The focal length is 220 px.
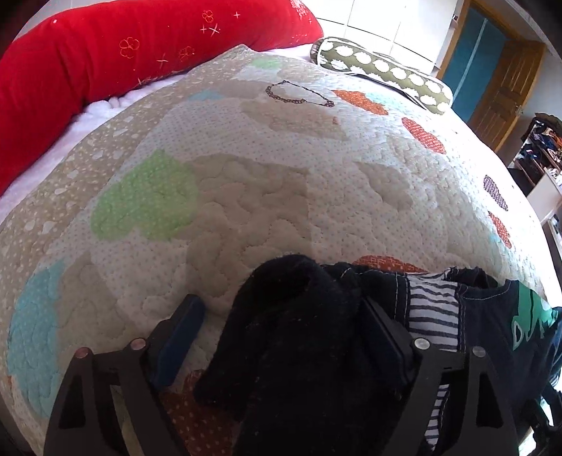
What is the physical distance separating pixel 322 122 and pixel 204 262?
203 millimetres

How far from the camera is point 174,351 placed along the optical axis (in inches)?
2.77

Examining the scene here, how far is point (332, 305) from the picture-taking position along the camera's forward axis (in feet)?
0.283

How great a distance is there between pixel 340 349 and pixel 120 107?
0.352 meters

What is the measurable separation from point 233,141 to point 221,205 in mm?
75

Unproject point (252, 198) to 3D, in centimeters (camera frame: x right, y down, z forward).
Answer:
(-1.8, -1.9, 14.4)

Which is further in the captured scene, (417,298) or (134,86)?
(134,86)

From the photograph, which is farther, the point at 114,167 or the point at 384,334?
the point at 114,167

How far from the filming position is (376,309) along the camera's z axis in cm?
9.0

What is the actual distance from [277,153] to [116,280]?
150mm

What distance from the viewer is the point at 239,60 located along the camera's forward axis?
383 millimetres

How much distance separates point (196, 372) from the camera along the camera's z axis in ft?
0.261

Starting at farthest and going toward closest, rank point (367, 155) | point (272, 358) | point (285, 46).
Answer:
1. point (285, 46)
2. point (367, 155)
3. point (272, 358)

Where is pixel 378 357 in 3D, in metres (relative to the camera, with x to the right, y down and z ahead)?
(0.040, 0.052, 0.073)

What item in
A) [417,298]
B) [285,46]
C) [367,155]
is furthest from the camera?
[285,46]

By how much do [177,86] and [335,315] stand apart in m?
0.369

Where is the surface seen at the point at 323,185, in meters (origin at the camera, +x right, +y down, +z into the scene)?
(0.032, -0.033, 0.163)

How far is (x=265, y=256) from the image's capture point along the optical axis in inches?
4.79

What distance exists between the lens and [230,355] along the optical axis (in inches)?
3.19

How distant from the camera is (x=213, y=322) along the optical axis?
95mm

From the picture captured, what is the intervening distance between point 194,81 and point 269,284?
1.177ft

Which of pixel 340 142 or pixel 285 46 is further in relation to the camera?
pixel 285 46

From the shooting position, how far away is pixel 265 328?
0.085 metres
